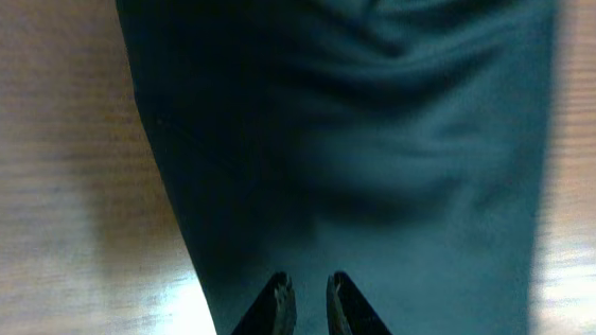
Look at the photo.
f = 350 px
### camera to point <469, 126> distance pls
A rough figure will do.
Approx. 14 centimeters.

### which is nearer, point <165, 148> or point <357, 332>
Point <357, 332>.

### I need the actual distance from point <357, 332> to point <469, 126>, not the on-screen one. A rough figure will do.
Approx. 11 centimeters.

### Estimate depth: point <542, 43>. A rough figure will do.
Approx. 14 centimeters.

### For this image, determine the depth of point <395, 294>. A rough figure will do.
Approx. 14 centimeters.

